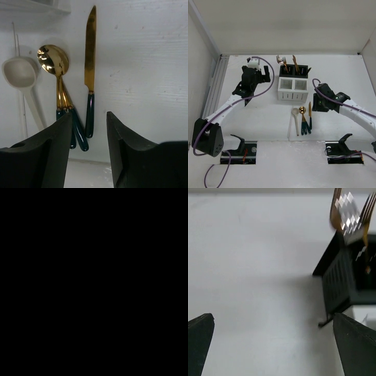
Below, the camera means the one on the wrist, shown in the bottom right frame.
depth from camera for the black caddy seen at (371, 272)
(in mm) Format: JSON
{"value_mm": 306}
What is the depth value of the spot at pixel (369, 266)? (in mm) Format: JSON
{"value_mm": 300}
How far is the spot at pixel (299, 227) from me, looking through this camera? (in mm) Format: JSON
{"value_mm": 445}
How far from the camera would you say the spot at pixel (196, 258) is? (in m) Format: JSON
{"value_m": 0.382}
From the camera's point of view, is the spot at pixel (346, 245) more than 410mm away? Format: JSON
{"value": false}
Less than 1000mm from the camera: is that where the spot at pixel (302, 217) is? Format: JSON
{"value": true}
